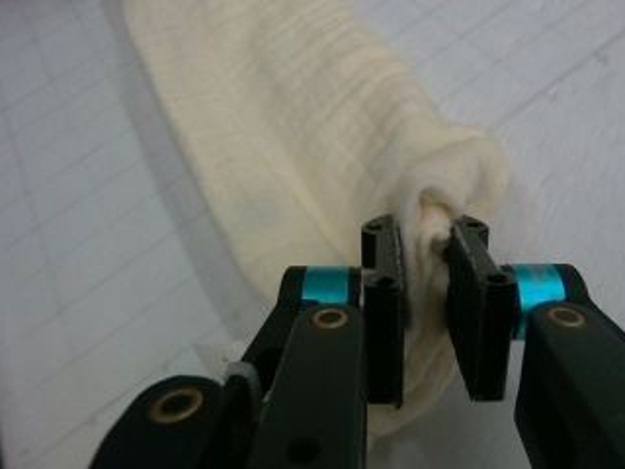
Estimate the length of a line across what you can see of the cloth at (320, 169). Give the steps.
Real size: about 7.6 cm
Edge pixels: (229, 239), (423, 91)
Size in pixels = sqrt((423 - 229)^2 + (239 - 91)^2) = 244 px
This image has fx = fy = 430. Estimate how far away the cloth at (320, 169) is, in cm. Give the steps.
Distance from the camera = focal length * real size / size in pixels = 430 * 7.6 / 244 = 13.4 cm
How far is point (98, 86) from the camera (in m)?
0.185
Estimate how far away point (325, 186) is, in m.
0.125
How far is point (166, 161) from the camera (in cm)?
15.6
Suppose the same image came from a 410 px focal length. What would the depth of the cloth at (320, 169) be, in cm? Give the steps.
Distance from the camera = focal length * real size / size in pixels = 410 * 7.6 / 244 = 12.8 cm
